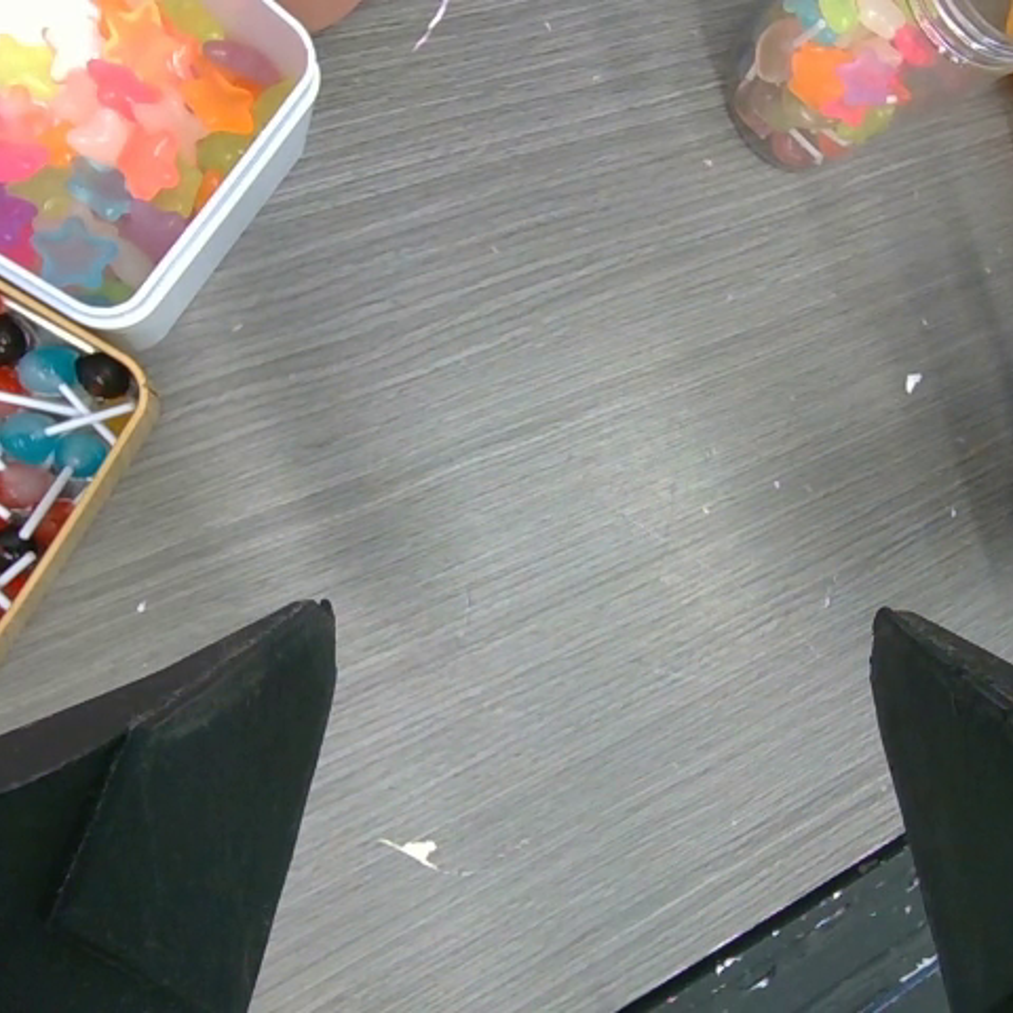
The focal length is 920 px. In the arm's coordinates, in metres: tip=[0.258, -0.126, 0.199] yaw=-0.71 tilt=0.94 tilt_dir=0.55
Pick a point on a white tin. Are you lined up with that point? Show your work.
White tin: pixel (176, 254)
Spot straight below the gripper: (404, 565)
Gap right in the image ~ -0.070 m
Gap up in the image ~ 0.086 m
Image right, in the arm's axes = (cos(yaw), sin(yaw)) = (cos(-0.71), sin(-0.71)) = (0.758, -0.652)
Image up, in the arm's axes = (-sin(yaw), cos(yaw)) = (0.652, 0.758)
Move = gap right * image right + gap up * image up = -0.070 * (0.758, -0.652) + 0.086 * (0.652, 0.758) = (0.003, 0.111) m
Target = tip + move = (0.258, -0.126) + (0.003, 0.111) = (0.261, -0.015) m
Length of the move = sqrt(0.003**2 + 0.111**2) = 0.111 m
Lined up (within 0.02 m)? 0.111 >= 0.02, so no
